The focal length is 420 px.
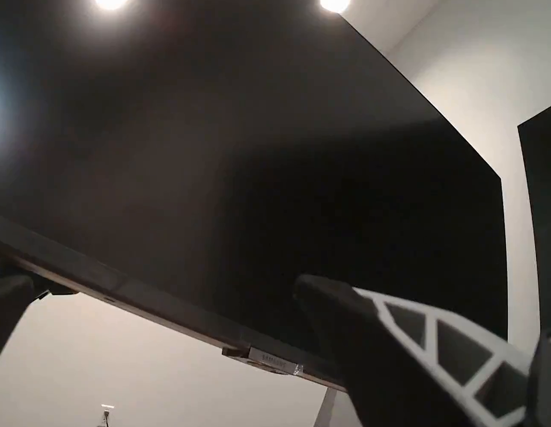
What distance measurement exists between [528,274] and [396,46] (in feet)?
6.093

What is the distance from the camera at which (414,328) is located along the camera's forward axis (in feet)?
0.306

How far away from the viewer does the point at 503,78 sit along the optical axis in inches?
78.99

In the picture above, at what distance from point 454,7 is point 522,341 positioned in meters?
1.830

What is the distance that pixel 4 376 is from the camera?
197.1 cm

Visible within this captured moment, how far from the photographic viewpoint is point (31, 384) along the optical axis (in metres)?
2.022

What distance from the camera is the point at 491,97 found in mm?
2064

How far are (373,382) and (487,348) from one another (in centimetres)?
2.3

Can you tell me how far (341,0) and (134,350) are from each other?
8.037 ft

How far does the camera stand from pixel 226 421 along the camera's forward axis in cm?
242.7

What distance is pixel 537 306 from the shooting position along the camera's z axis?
1.638 meters

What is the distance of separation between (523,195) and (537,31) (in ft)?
2.400

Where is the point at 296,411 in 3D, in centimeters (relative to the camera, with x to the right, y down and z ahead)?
(15.4, 120.1, 261.7)

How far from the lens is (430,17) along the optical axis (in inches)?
103.96

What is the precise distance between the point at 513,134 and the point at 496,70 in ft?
1.204

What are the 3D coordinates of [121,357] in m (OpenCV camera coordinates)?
(-0.825, 0.829, 2.251)

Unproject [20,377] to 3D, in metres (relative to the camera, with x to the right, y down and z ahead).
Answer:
(-1.325, 0.920, 2.003)

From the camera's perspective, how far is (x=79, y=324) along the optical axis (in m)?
2.184
